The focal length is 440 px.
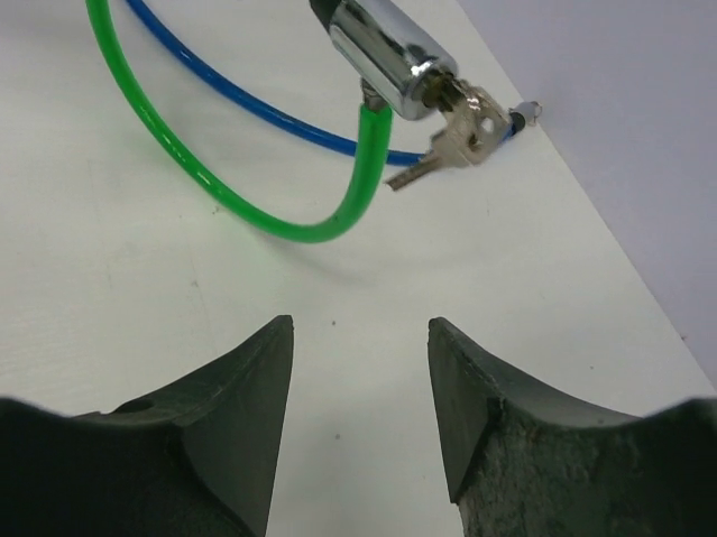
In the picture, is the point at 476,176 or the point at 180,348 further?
the point at 476,176

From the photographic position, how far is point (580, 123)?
1.688 ft

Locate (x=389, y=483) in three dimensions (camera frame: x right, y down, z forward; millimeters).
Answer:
(19, 130, 261)

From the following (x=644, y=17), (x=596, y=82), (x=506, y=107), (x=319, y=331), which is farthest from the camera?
(x=506, y=107)

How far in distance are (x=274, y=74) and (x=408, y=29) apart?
12.33 inches

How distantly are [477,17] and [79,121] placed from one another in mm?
539

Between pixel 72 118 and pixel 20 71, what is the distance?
0.159 ft

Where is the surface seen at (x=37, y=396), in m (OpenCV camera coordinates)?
(-0.158, 0.063, 0.214)

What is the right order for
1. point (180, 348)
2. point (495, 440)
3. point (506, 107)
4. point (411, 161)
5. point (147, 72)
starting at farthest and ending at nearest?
point (506, 107) → point (411, 161) → point (147, 72) → point (180, 348) → point (495, 440)

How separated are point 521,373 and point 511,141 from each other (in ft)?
1.551

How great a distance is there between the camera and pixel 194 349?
0.255m

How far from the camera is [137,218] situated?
11.05 inches

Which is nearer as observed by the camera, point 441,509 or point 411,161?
point 441,509

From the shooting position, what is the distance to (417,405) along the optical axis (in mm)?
294

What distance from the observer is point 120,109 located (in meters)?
0.317

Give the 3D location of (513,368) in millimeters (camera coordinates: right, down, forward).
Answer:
(34, 22, 97)

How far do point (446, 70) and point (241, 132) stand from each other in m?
0.264

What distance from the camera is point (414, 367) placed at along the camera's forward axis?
0.309 metres

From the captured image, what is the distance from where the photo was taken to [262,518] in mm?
105

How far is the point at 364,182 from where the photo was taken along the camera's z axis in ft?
0.602

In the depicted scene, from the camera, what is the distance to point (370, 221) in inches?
14.17

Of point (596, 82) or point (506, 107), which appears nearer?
point (596, 82)

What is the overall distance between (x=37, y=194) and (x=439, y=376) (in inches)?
10.48
